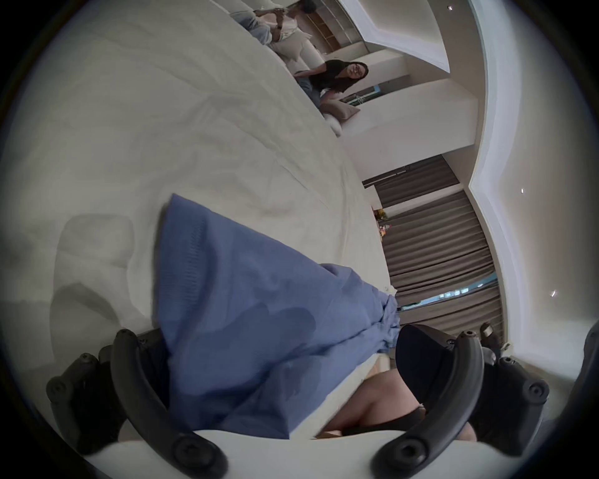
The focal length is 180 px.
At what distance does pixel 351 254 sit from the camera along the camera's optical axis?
41.2 cm

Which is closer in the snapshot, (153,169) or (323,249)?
(153,169)

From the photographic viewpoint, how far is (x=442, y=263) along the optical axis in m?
2.441

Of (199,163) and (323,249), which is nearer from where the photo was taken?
(199,163)

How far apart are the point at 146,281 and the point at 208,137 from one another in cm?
13.0

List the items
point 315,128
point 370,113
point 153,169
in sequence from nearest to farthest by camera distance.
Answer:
point 153,169
point 315,128
point 370,113

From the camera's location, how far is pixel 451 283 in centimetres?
224.2

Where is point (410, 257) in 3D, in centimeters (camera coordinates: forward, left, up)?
(282.0, -200.9, -31.7)

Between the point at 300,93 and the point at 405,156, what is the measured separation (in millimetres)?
1961

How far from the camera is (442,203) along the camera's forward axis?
2.697m

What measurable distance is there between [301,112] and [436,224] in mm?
3417

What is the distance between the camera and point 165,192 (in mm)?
90

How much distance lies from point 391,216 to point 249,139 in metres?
3.666

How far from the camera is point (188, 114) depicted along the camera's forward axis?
111 millimetres

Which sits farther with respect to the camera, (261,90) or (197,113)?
(261,90)

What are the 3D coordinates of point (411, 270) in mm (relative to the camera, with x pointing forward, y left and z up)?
(2744, -1990, -534)

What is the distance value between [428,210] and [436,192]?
427 mm

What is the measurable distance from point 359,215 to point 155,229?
66.9 cm

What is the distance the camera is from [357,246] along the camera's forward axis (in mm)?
491

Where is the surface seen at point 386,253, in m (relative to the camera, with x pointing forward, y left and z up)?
(3.102, -1.643, -0.253)

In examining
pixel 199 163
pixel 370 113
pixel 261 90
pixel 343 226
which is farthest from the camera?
pixel 370 113

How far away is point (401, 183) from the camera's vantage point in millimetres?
3266

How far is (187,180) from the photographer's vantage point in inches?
4.17
